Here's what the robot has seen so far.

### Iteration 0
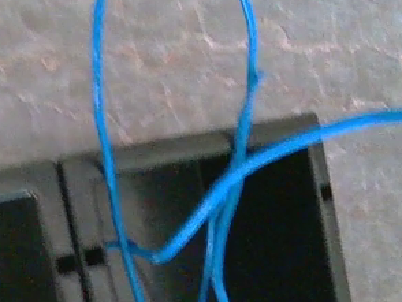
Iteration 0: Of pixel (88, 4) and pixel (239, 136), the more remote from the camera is pixel (88, 4).
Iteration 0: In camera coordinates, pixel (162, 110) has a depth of 11.5 inches.

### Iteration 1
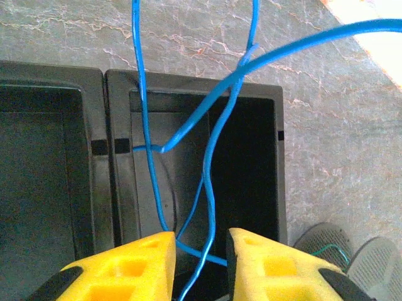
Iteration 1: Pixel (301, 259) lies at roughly 2.7 inches from the camera.
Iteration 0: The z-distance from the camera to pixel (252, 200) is 10.4 inches.
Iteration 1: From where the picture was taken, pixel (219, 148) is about 8.7 inches away.
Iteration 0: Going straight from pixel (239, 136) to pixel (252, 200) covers 2.4 inches.
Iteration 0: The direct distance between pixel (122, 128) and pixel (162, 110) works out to 1.1 inches.
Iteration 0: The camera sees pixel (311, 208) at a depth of 9.4 inches.
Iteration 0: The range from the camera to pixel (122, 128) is 10.9 inches.
